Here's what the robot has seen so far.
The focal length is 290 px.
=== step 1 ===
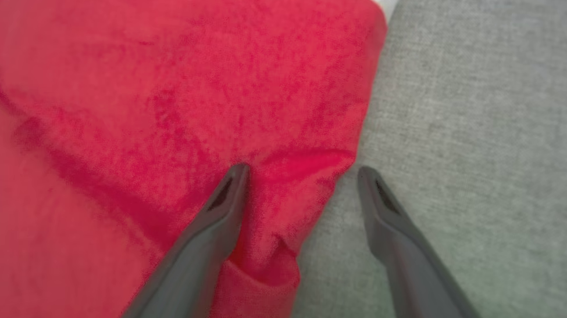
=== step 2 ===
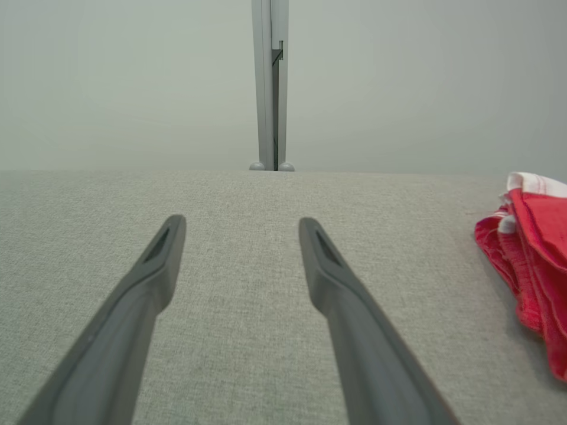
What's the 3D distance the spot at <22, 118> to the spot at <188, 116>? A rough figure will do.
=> 49 cm
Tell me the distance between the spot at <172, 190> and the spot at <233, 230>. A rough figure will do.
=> 12 cm
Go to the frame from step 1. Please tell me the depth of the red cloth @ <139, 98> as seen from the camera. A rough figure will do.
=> 13 cm
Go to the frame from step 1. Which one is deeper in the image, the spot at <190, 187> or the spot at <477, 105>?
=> the spot at <190, 187>
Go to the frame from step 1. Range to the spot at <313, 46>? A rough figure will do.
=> 10 cm
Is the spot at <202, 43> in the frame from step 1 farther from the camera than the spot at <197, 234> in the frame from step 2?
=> nope
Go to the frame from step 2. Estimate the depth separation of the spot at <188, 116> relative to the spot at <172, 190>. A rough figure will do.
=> 30 cm
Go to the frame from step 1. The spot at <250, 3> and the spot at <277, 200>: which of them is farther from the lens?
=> the spot at <250, 3>
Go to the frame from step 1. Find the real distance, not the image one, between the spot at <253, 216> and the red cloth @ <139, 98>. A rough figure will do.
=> 8 cm
